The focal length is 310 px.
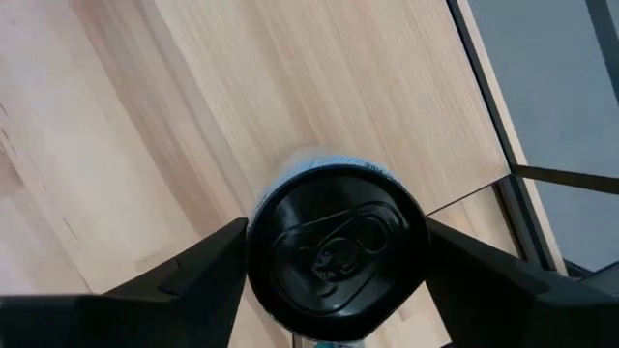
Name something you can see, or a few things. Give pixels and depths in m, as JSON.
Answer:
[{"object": "black-topped can", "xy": [333, 253], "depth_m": 0.093}]

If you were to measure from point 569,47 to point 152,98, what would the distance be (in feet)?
4.63

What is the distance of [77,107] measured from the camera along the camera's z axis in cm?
27.1

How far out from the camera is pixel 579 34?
110.4 centimetres

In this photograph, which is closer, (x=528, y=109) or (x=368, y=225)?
(x=368, y=225)

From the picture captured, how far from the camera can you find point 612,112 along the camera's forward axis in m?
1.15

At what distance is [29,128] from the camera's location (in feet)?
0.89

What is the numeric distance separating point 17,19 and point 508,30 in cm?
130.5

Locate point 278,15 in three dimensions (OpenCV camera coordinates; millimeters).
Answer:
(-21, -119, 231)

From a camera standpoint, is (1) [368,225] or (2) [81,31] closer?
(1) [368,225]

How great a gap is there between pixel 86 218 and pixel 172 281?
281 mm

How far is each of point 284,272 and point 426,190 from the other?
19.2 cm

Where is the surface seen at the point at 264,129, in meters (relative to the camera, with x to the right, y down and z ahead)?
(-0.032, -0.036, 0.240)

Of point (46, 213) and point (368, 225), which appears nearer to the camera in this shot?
point (368, 225)

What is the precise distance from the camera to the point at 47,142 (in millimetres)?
272

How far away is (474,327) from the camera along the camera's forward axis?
0.248 feet

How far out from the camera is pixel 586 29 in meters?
1.10

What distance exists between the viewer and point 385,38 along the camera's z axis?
238mm
